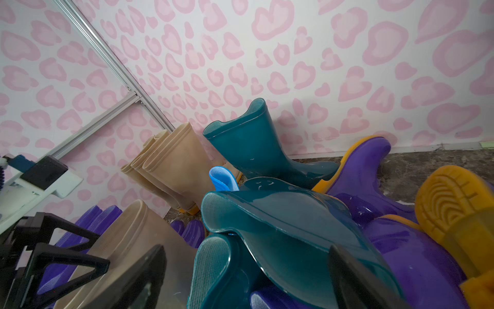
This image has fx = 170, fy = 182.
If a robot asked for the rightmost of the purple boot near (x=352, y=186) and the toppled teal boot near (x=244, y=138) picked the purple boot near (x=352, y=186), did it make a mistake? no
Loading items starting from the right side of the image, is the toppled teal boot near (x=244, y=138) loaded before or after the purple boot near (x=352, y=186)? after
